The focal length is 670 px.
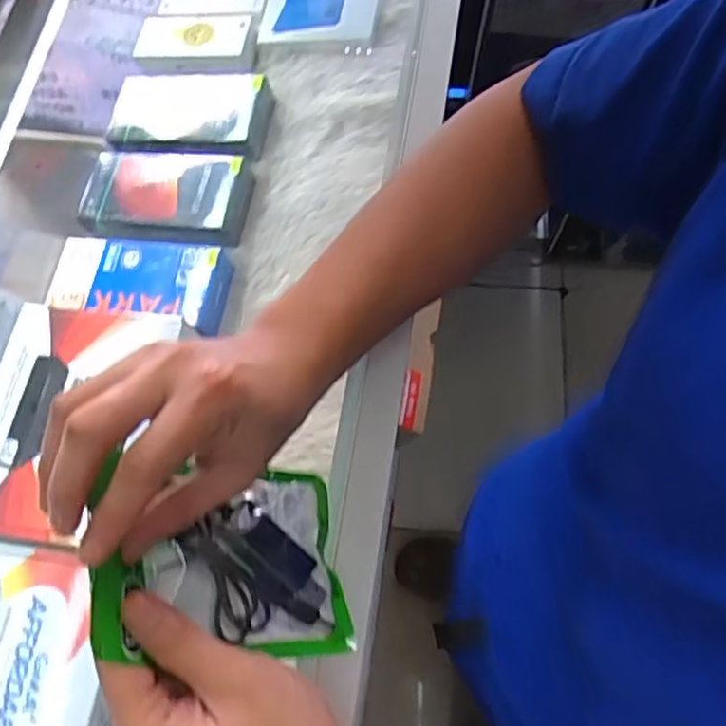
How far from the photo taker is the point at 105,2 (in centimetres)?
139.3

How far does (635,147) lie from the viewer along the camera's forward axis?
0.335m

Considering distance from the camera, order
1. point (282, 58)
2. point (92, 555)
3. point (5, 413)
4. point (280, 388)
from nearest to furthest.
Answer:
1. point (92, 555)
2. point (280, 388)
3. point (5, 413)
4. point (282, 58)

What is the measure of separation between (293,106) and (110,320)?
0.333 metres

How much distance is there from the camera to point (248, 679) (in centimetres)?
28.3

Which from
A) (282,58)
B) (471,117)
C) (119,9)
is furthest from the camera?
(119,9)

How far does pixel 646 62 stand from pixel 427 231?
0.141 metres

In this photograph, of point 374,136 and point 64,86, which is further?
point 64,86

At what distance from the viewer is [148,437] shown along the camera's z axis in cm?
27.8

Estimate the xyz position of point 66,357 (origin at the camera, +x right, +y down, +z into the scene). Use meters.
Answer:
(-0.288, -0.006, 0.646)

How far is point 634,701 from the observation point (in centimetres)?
29.2

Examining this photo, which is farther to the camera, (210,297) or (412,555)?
(412,555)

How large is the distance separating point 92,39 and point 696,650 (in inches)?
65.29

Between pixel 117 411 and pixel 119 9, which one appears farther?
pixel 119 9

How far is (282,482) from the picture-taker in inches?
14.71

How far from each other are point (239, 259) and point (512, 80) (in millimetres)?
387

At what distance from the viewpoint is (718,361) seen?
26.6cm

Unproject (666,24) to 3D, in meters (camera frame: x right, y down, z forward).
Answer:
(0.142, -0.159, 0.315)

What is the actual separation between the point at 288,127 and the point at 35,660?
588mm

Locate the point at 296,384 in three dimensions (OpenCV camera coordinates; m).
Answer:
(-0.033, 0.011, 0.335)

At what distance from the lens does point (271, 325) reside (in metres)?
0.363

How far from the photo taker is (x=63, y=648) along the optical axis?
55.9cm

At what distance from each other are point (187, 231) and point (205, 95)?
230 mm
